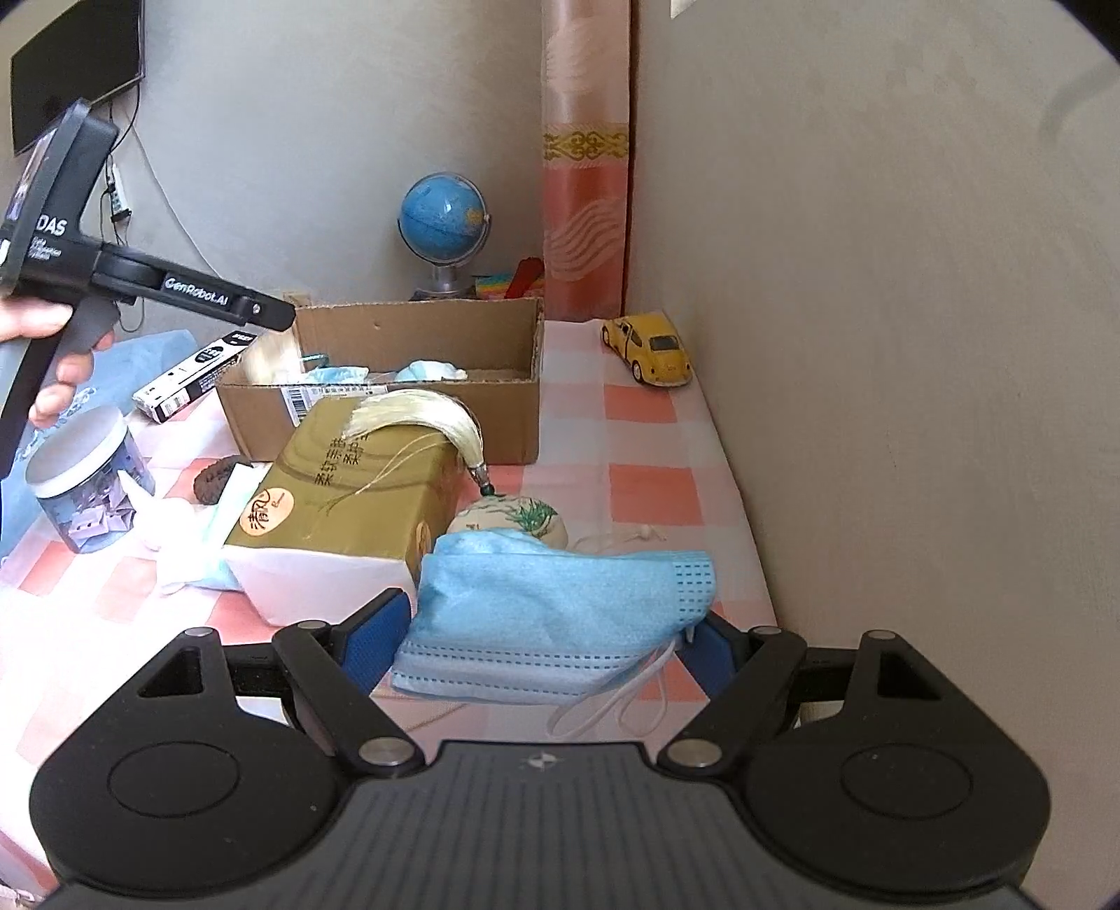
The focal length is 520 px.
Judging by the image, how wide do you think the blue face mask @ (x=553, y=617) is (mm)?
36 mm
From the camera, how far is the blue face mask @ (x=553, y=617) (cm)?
11 cm
